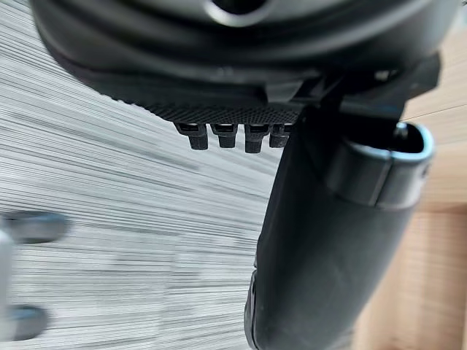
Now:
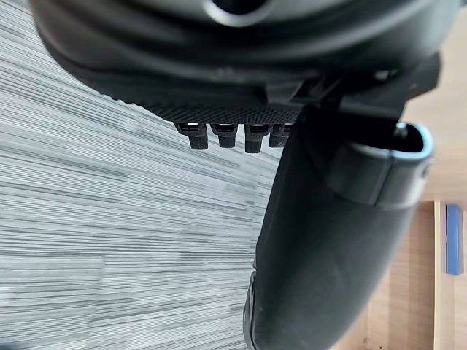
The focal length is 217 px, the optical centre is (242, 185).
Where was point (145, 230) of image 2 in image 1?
[207, 215]
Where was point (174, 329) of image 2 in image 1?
[225, 304]
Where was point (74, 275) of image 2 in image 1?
[154, 248]
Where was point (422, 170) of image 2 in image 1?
on the gripper
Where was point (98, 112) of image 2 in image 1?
hidden
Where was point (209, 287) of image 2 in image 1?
hidden
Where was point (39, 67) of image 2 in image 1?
hidden
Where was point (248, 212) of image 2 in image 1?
hidden
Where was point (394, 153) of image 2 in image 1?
on the gripper
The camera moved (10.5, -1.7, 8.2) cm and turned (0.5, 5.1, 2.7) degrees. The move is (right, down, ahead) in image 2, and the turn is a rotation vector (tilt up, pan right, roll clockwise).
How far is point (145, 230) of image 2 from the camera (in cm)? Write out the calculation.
In image 1: (207, 215)
Lens distortion: small
With the camera's turn undone = (207, 215) rotated by (-0.5, -5.1, -2.7) degrees = (188, 220)
Shift in x = 188 - 145 = 43 px
Pixels from centre = 188 - 242 = -54 px
Depth = (focal length * move right - pixels from centre * move ahead) / shift = (217 * 10.5 - (-54) * 8.2) / 43 = (2278.5 - (-442.8)) / 43 = 2721.3 / 43 = 63.3 cm
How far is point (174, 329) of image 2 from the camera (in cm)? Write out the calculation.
In image 1: (225, 304)
Lens distortion: small
With the camera's turn undone = (225, 304) rotated by (-0.5, -5.1, -2.7) degrees = (211, 309)
Shift in x = 211 - 174 = 37 px
Pixels from centre = 211 - 242 = -31 px
Depth = (focal length * move right - pixels from centre * move ahead) / shift = (217 * 10.5 - (-31) * 8.2) / 37 = (2278.5 - (-254.2)) / 37 = 2532.7 / 37 = 68.5 cm
